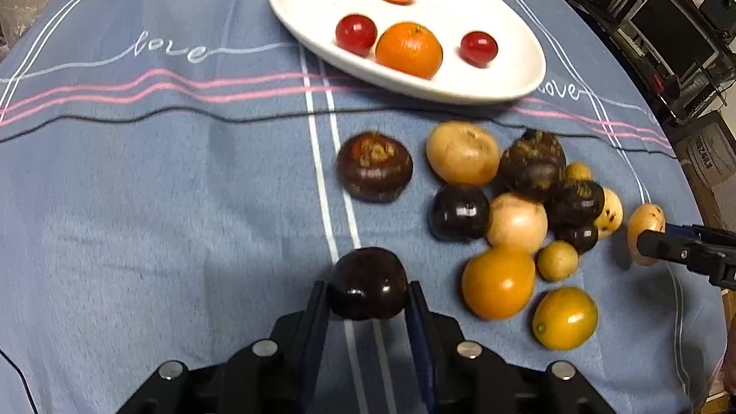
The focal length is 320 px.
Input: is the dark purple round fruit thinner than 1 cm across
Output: no
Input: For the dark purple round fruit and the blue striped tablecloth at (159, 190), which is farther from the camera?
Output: the blue striped tablecloth
